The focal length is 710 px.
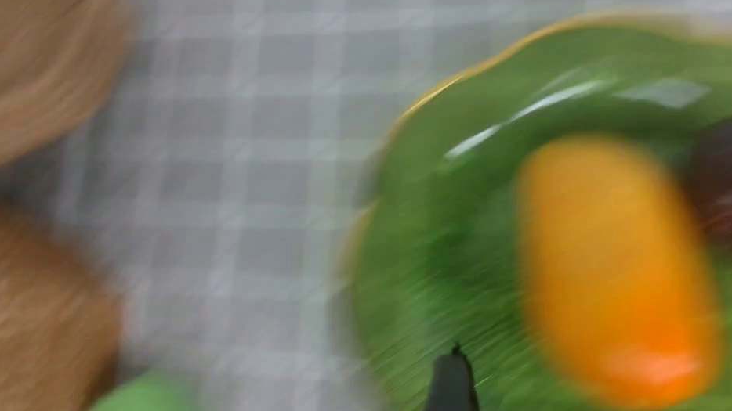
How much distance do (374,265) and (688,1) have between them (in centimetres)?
20.3

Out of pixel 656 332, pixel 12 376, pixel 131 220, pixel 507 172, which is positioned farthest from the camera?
pixel 131 220

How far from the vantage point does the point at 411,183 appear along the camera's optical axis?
337mm

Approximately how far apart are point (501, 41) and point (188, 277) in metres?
0.205

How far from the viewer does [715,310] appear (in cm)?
30.4

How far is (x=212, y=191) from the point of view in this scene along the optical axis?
38.9 cm

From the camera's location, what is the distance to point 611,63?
32.5 centimetres

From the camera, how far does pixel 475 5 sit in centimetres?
38.3

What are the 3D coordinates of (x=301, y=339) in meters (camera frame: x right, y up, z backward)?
(-0.032, -0.066, -0.350)

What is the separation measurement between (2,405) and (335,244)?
0.531ft

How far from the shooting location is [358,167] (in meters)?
0.371

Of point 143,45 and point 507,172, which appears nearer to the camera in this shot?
point 507,172

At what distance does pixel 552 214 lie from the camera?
28.1 cm

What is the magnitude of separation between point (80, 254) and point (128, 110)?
88 mm

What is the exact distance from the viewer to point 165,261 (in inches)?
15.09

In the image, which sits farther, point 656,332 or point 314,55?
point 314,55

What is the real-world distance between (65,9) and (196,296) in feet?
0.604

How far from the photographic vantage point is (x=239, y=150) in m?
0.393

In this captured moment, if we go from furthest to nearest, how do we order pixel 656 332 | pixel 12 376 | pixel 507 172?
pixel 507 172 > pixel 12 376 > pixel 656 332

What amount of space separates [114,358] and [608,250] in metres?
0.254

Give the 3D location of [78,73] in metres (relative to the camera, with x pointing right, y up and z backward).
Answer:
(-0.140, 0.064, -0.356)

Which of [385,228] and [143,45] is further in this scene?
[143,45]

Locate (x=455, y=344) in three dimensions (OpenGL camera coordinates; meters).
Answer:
(0.042, -0.065, -0.327)
